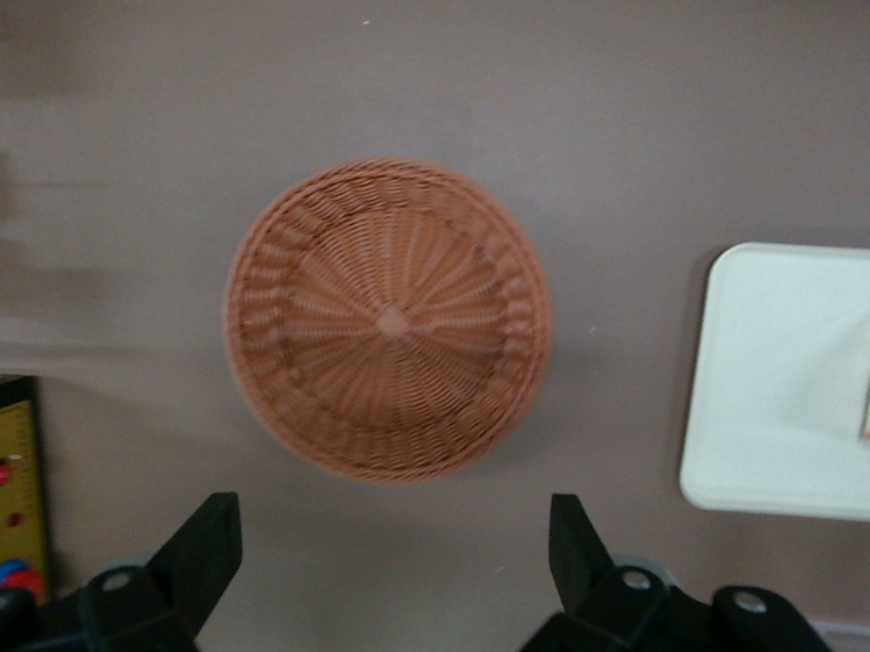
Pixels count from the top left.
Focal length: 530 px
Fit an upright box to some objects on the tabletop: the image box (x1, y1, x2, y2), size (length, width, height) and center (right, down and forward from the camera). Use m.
1. round wicker basket: [226, 159, 552, 482], [0.281, 0.280, 0.057], [-0.041, -0.003, 0.495] m

